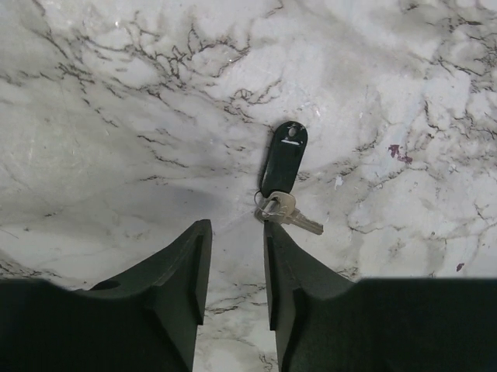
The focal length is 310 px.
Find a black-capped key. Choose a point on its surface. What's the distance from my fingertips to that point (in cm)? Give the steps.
Where the fingertips would meet: pixel (237, 228), depth ≈ 14.9 cm
Black-capped key: pixel (289, 142), depth ≈ 17.4 cm
Forward = object depth - fingertip depth = 17.4 - 14.9 = 2.5 cm
Right of the fingertips ≈ 2.8 cm
Down from the fingertips ≈ -4.5 cm
Total distance = √(forward² + right² + down²) = √(2.5² + 2.8² + (-4.5)²) = 5.9 cm
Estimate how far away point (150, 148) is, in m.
0.155
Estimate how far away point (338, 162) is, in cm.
19.5
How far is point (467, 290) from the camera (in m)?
0.033
